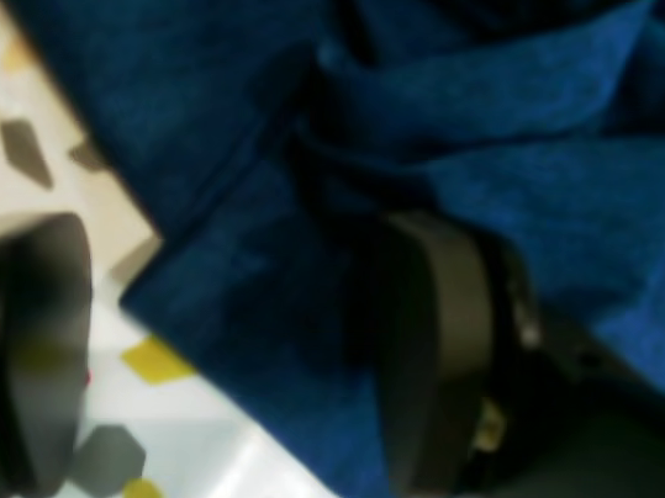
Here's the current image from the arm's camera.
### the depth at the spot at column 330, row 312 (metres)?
0.128 m from the camera.

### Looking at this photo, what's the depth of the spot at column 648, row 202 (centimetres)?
It's about 11.0 cm away.

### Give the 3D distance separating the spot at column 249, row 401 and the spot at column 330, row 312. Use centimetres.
It comes to 2.3 cm.

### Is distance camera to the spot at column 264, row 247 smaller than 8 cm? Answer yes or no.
no

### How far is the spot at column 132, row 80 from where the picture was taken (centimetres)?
Roughly 11.5 cm.

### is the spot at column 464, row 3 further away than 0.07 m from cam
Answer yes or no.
yes

